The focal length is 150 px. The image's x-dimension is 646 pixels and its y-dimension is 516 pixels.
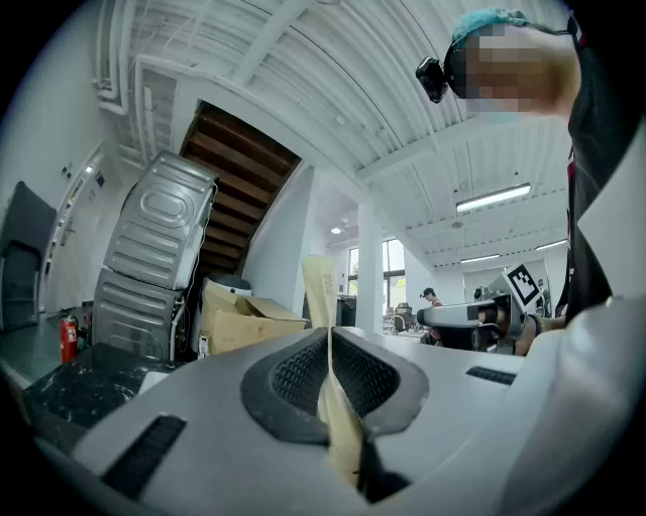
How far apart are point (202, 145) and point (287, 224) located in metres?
1.265

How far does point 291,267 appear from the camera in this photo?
1.309m

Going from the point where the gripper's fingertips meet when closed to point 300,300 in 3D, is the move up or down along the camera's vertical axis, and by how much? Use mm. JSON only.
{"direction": "down", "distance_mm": 309}

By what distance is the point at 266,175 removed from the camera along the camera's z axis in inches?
64.11

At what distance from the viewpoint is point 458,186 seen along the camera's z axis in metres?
1.706

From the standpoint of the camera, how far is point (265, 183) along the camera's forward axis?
1718 millimetres

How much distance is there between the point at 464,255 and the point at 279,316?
536.3cm

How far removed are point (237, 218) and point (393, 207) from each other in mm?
2493

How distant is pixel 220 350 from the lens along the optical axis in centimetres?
58.2

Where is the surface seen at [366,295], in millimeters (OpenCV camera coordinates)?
(476, 449, 1629)

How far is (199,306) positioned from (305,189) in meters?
1.685

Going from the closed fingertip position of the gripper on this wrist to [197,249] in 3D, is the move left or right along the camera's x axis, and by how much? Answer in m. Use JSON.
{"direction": "left", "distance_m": 0.932}

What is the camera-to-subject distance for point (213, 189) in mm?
972

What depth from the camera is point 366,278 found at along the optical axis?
1.700 metres

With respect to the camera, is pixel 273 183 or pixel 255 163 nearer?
pixel 255 163

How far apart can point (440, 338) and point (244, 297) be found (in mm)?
1277

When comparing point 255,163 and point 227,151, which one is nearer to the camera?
point 227,151

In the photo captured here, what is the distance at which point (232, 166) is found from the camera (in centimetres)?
142.9

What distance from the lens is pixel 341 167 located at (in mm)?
1568

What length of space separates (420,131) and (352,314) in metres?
2.235

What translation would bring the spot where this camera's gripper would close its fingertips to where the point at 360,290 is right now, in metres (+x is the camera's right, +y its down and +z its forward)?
(0.416, 0.354, 1.596)

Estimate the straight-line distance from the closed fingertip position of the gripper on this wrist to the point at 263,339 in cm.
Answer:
79.4

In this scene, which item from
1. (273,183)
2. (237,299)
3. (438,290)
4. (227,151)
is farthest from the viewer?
(438,290)

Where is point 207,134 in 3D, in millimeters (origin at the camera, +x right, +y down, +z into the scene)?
(-1222, -1273, 1104)

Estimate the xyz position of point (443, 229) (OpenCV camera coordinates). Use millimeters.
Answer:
(2342, -517, 2521)

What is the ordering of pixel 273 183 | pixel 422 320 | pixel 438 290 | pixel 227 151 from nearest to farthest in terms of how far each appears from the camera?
pixel 422 320 < pixel 227 151 < pixel 273 183 < pixel 438 290
